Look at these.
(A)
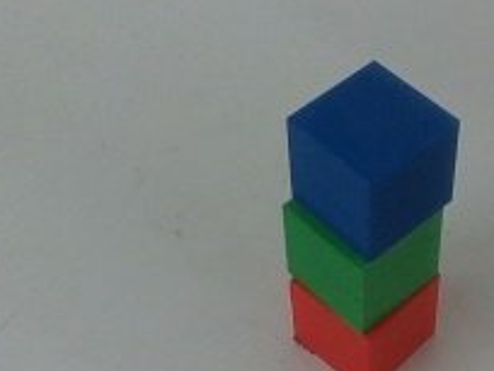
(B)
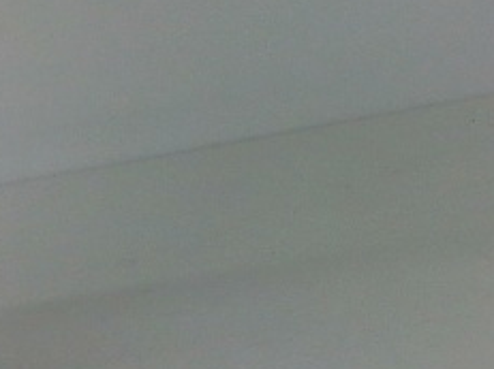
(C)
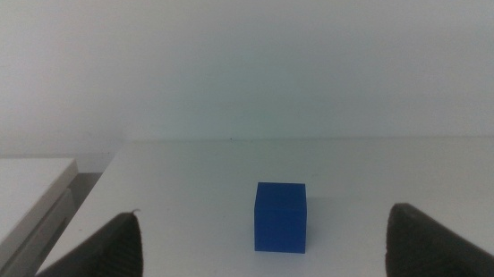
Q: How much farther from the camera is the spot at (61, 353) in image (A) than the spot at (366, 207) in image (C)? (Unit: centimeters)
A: 8.3 cm
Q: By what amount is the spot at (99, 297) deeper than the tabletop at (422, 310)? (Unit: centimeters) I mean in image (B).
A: 7.0 cm
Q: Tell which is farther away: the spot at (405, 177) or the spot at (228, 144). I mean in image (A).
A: the spot at (228, 144)
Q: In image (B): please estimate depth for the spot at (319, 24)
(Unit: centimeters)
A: 61.3 cm
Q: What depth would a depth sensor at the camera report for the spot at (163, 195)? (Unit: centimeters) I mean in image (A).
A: 61.5 cm
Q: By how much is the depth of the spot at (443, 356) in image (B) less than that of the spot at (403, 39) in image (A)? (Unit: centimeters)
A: 27.3 cm
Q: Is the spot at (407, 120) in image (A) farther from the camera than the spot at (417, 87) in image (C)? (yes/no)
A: no
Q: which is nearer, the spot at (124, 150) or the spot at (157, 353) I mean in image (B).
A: the spot at (157, 353)
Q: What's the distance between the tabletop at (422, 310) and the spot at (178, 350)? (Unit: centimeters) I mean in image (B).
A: 11.5 cm
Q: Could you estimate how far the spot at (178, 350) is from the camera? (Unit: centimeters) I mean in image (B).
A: 45.2 cm
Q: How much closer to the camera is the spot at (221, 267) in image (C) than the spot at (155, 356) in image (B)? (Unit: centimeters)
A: 5.9 cm
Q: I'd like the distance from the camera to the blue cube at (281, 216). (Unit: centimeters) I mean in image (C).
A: 38.5 cm
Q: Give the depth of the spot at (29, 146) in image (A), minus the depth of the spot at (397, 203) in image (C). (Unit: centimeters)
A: 16.2 cm
